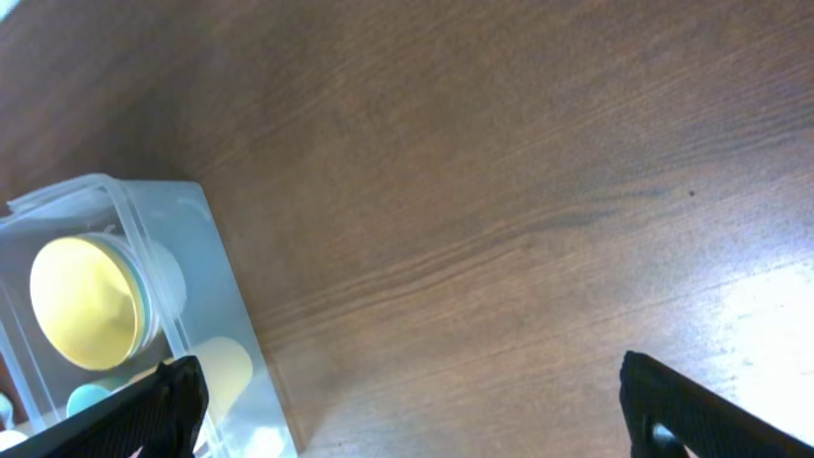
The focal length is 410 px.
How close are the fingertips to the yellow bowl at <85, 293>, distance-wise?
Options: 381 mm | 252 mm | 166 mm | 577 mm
381 mm
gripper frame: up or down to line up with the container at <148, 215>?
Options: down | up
down
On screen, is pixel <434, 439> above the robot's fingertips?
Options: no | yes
no
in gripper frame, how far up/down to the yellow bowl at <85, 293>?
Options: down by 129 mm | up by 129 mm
down by 129 mm
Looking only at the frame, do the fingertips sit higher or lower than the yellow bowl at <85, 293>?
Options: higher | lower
lower
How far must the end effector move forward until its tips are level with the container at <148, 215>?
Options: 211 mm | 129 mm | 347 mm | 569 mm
211 mm
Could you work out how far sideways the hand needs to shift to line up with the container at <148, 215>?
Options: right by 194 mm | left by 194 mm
left by 194 mm
